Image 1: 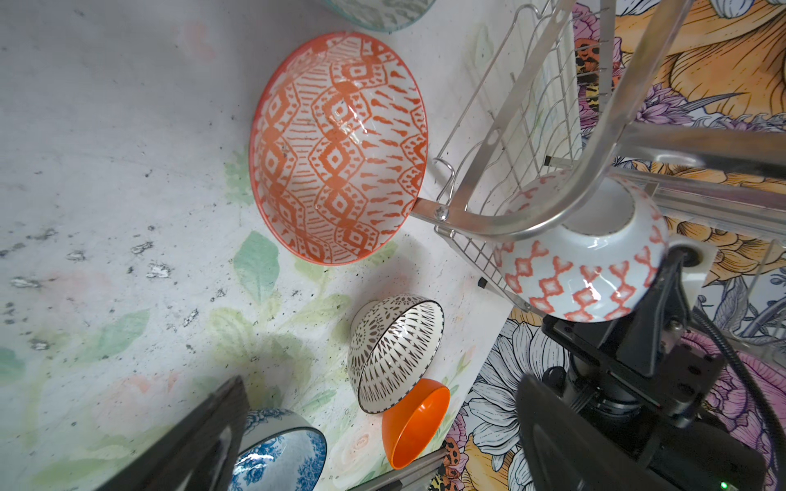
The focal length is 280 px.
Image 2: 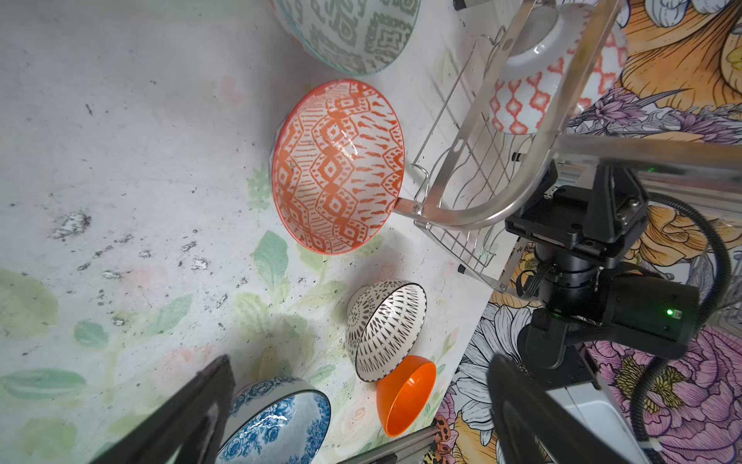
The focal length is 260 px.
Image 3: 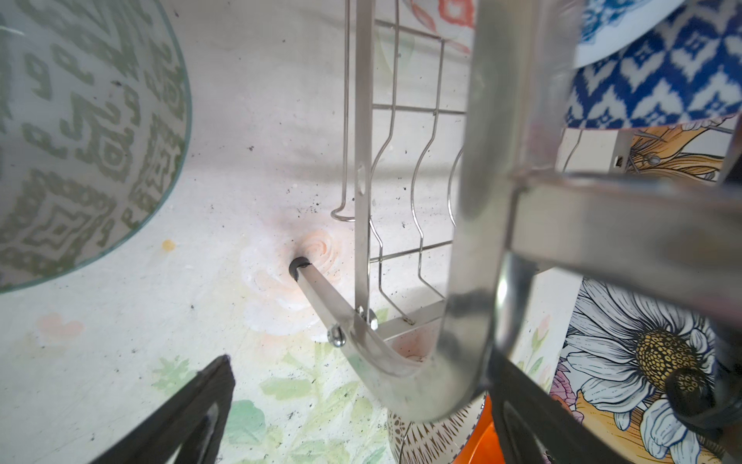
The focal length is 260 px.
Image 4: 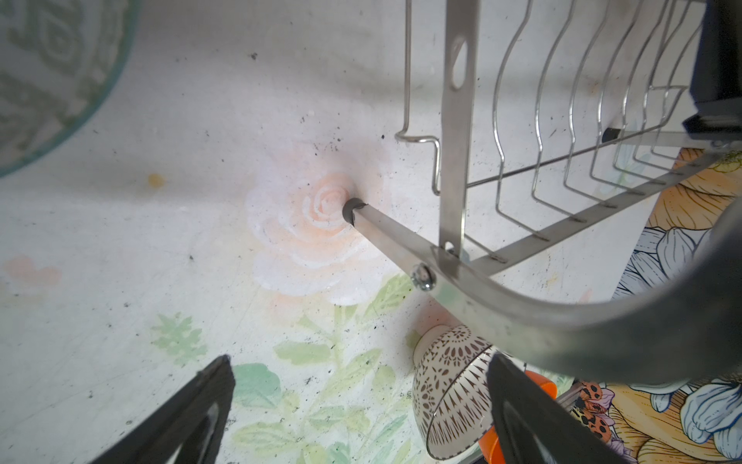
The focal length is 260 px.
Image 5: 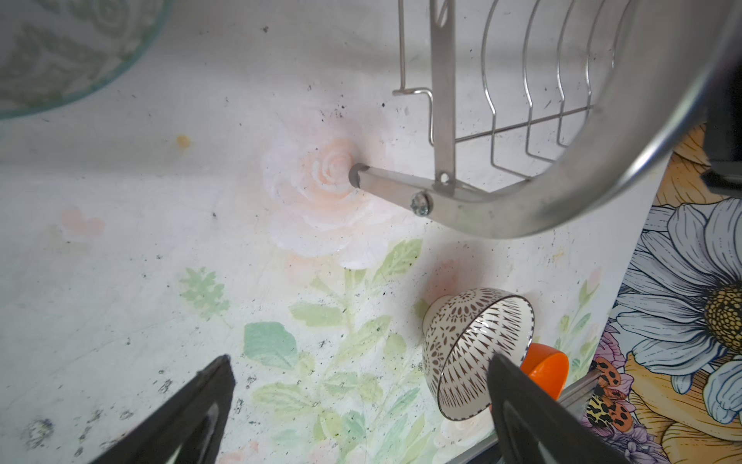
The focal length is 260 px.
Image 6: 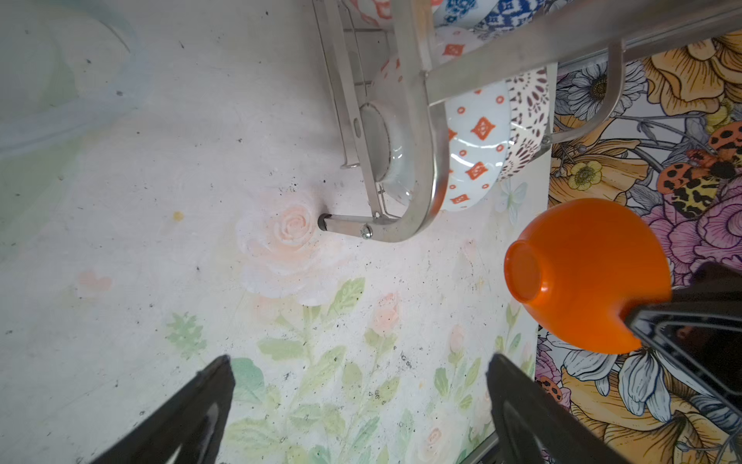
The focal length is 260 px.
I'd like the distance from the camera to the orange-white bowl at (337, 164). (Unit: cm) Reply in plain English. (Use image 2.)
Looks like 23.6 centimeters.
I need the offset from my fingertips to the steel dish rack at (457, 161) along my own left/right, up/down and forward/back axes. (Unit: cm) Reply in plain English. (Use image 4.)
3.3 centimeters to the right, 6.6 centimeters up and 2.3 centimeters forward.
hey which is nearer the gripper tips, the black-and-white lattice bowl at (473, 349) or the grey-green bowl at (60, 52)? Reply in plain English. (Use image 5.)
Closest is the grey-green bowl.
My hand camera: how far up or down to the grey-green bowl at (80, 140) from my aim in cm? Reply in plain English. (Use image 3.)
Estimate: 6.7 centimeters up.
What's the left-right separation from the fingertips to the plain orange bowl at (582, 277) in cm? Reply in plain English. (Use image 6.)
15.0 centimeters to the right, more or less.
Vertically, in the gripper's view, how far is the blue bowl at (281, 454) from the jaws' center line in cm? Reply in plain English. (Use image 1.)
18.8 centimeters down in the wrist view.
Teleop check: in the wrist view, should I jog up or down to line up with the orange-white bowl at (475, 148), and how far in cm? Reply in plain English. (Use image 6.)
A correction of 5.8 centimeters up.
